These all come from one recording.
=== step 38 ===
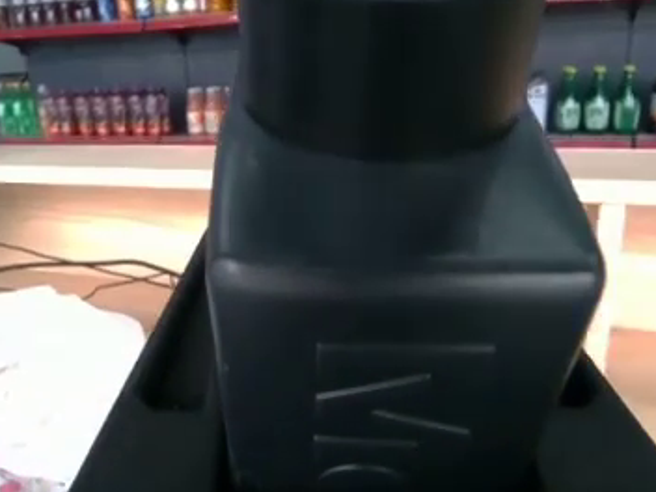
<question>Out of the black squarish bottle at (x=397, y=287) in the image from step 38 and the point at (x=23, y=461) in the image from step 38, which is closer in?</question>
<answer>the black squarish bottle at (x=397, y=287) in the image from step 38</answer>
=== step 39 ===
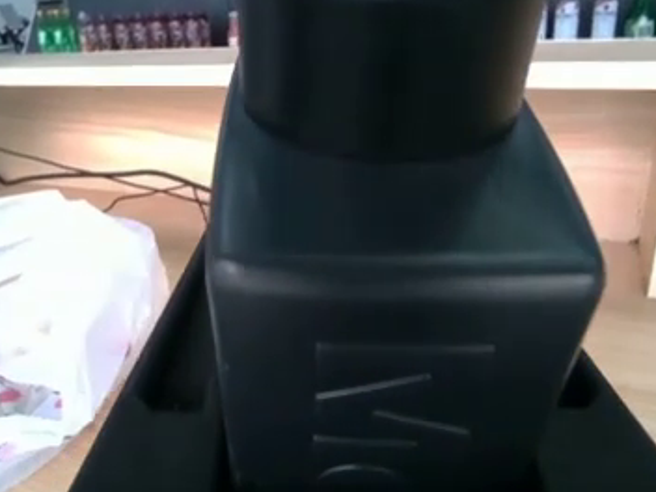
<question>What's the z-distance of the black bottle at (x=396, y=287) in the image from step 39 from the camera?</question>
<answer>5.6 centimeters</answer>
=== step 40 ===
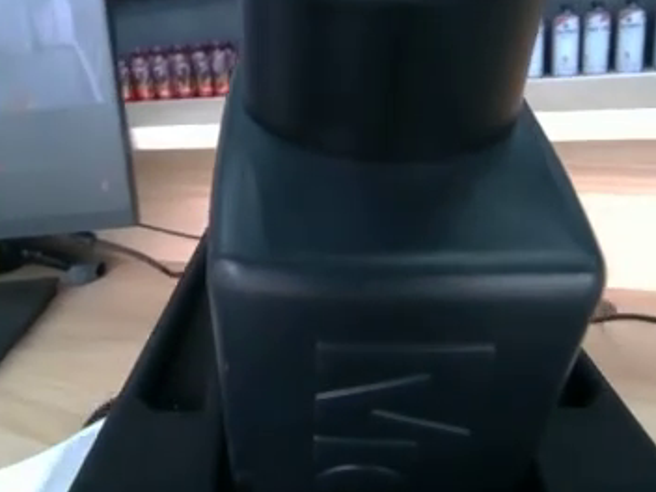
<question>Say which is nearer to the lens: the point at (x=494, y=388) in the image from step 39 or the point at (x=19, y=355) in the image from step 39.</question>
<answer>the point at (x=494, y=388) in the image from step 39</answer>
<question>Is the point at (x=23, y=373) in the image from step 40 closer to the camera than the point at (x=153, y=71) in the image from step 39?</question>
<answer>yes</answer>
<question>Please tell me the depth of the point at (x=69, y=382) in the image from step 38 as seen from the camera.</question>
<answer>44.8 centimeters</answer>
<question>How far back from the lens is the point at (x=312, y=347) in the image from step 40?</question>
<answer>5.8 centimeters</answer>
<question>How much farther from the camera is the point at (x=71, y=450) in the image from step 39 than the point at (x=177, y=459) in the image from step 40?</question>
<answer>28.5 centimeters</answer>
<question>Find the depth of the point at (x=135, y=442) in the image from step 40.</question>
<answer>7.3 centimeters</answer>
